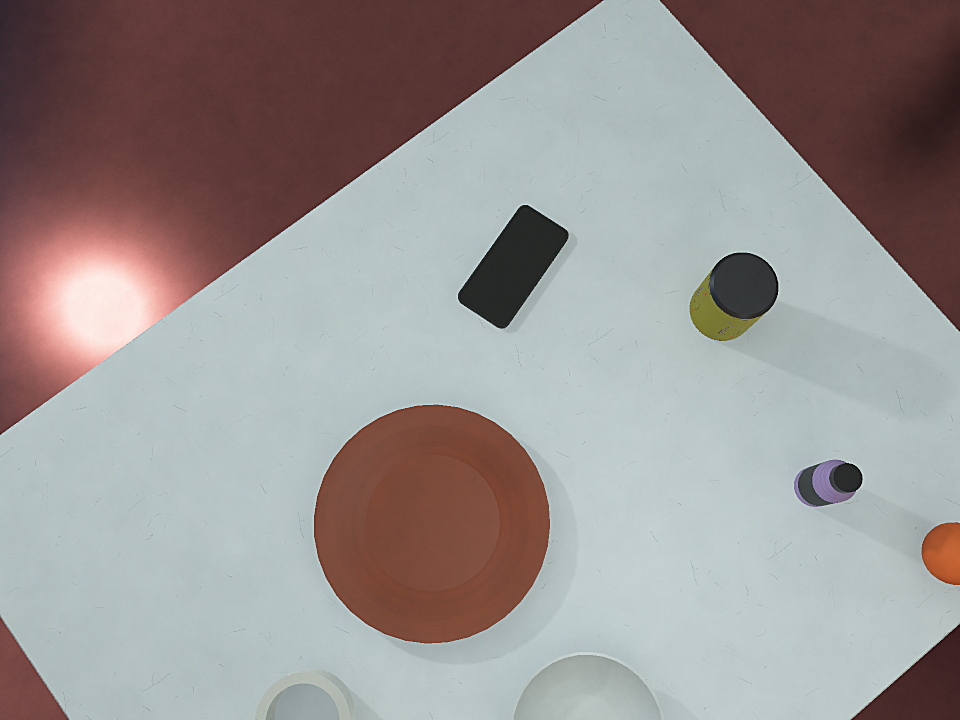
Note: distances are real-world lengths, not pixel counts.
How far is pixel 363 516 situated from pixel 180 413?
0.241m

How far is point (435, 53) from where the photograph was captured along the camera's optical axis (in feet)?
7.202

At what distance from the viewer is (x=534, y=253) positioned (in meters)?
1.195

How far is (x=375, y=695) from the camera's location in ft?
3.601

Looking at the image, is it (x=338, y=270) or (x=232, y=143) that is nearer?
(x=338, y=270)

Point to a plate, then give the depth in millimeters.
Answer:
(431, 524), 1132 millimeters

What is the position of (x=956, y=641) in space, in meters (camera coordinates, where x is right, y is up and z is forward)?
(0.909, -0.537, 1.945)

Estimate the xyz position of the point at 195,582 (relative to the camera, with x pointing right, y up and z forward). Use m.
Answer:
(-0.313, -0.245, 1.121)

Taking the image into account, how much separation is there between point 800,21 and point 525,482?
1535 millimetres

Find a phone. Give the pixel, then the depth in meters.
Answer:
(513, 266), 1.191 meters

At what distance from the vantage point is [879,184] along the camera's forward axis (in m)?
2.139

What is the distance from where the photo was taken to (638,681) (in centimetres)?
107.6

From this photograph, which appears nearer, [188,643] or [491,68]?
[188,643]

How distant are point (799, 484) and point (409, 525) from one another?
43.4cm

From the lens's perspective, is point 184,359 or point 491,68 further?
point 491,68

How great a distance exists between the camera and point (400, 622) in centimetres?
109.8

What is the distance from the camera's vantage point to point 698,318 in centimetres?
115.7

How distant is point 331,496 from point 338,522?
30mm

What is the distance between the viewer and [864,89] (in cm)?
218.4
